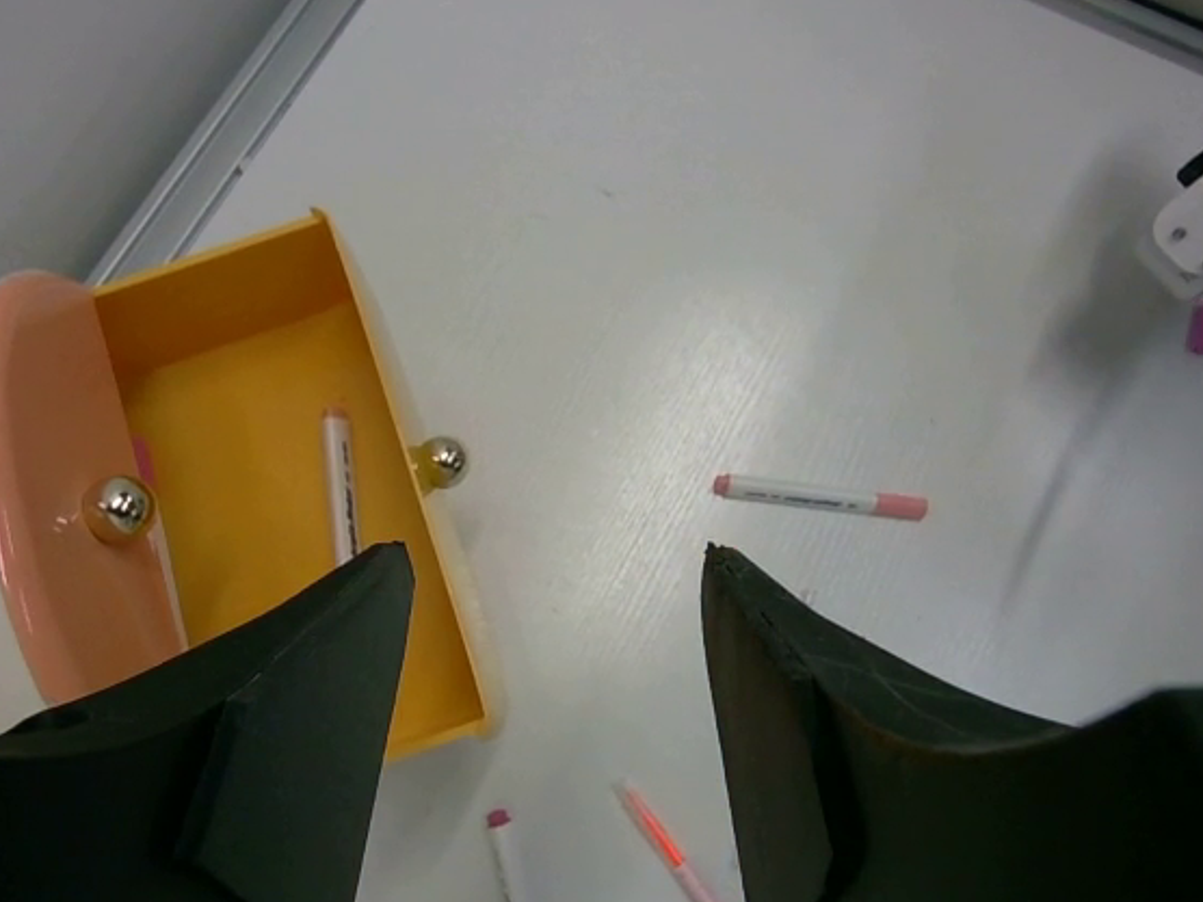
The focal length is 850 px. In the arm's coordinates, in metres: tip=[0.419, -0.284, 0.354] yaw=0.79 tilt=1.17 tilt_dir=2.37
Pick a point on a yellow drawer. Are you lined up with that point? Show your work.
Yellow drawer: pixel (243, 405)
Where the gripper would land if lowered vertically: (592, 669)
Error right in the picture ~ -0.163 m
Error up in the picture ~ 0.117 m
Picture right, in the arm's axes = (cos(yaw), sin(yaw)) = (cos(0.79), sin(0.79)) = (0.704, 0.710)
Picture up, in the arm's axes = (-sin(yaw), cos(yaw)) = (-0.710, 0.704)
Move = error right * picture right + error up * picture up = -0.163 * (0.704, 0.710) + 0.117 * (-0.710, 0.704) = (-0.198, -0.033) m
Target = tip + move = (0.419, -0.284) + (-0.198, -0.033) = (0.221, -0.317) m
Length of the move = sqrt((-0.198)**2 + (-0.033)**2) = 0.201 m
Lined up (within 0.02 m)? 0.201 >= 0.02, so no
